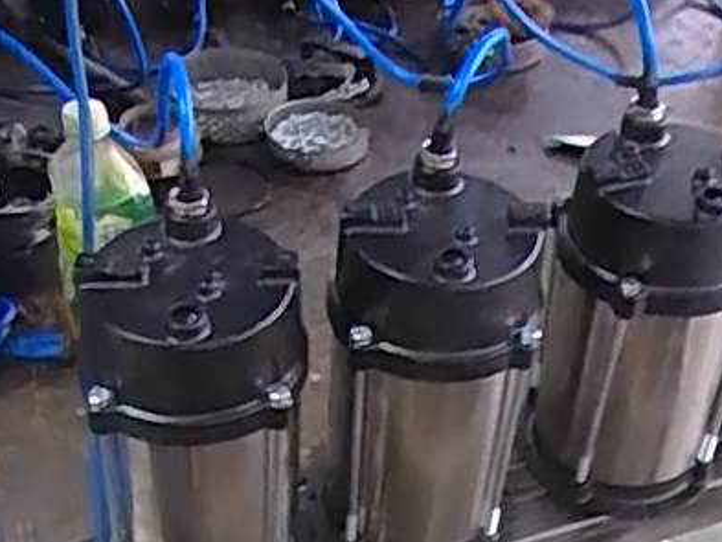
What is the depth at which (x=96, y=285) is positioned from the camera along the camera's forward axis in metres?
0.547

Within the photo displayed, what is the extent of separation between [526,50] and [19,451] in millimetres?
710

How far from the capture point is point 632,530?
0.767 m

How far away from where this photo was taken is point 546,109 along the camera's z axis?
116.6 centimetres

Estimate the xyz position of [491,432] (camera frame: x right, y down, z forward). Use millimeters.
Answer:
(78, 97, 641)

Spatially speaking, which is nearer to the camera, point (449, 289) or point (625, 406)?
point (449, 289)

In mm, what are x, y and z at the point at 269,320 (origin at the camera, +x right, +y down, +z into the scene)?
(-45, 25, 530)

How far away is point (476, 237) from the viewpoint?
0.588 meters

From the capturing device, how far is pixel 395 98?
1.170 m

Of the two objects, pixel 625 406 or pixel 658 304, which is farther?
pixel 625 406

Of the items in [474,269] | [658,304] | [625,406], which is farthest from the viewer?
[625,406]

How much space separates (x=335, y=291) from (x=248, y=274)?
5.9 centimetres

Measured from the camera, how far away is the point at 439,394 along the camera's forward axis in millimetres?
710

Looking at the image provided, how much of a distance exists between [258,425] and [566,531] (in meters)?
0.296

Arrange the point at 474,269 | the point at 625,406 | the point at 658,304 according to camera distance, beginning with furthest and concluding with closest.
the point at 625,406
the point at 658,304
the point at 474,269

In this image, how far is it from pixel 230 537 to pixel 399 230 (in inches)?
10.40

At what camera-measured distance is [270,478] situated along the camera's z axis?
0.596 m

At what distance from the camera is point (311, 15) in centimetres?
121.0

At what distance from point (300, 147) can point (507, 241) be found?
1.723 ft

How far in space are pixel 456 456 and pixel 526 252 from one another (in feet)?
0.724

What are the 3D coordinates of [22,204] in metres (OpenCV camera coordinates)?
(-0.292, -0.057, 0.928)

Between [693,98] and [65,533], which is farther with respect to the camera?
[693,98]

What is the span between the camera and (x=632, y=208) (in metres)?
0.627
